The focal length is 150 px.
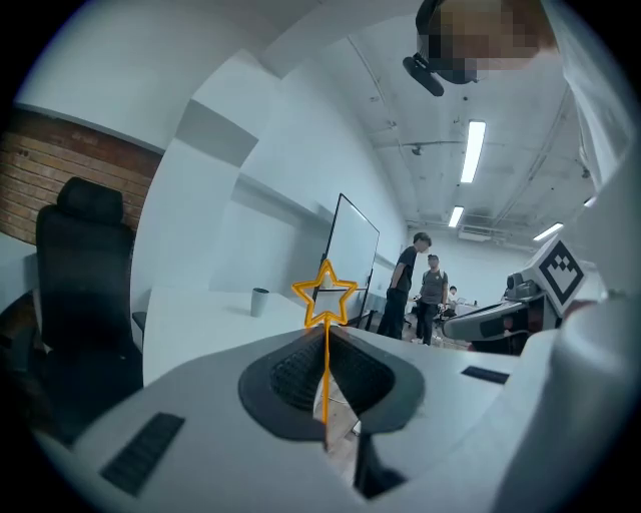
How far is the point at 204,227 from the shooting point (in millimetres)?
657

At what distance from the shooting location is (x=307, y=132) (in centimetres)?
107.8

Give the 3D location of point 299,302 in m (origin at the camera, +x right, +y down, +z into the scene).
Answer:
(-0.231, 0.493, 1.531)

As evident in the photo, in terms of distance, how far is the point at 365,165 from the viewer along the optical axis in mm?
1886

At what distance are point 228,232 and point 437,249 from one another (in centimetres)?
512.4

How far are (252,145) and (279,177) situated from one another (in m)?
0.33

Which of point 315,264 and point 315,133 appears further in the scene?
point 315,264

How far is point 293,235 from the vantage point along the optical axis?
1.35 m

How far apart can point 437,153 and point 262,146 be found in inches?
104.77

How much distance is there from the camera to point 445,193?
2.69 meters

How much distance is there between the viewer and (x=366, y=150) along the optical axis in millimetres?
1870

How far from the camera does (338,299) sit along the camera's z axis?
2.08 m

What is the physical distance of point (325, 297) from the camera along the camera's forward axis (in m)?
1.85

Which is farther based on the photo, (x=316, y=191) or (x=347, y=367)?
(x=316, y=191)

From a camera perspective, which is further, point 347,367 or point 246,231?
point 246,231

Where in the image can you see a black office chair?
[84, 280]

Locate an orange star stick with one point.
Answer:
(325, 294)

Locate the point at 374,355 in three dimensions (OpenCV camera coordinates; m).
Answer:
(0.026, 0.051, 0.066)

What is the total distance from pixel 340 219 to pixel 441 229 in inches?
174.61
